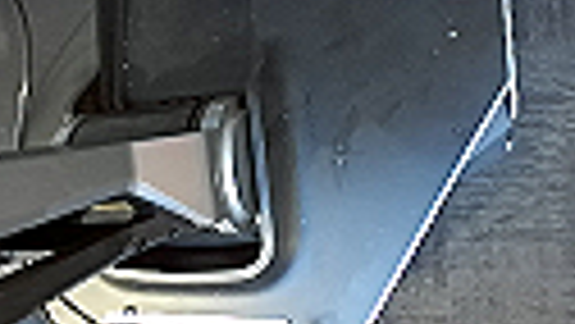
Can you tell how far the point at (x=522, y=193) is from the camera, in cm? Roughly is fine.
Approximately 62 cm.
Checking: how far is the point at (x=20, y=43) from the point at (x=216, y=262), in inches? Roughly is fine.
~14 in
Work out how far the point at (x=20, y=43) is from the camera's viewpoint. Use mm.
486 mm, roughly.
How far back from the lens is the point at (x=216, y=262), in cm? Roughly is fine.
I'd say 43 cm.
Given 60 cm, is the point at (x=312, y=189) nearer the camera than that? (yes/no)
Yes.
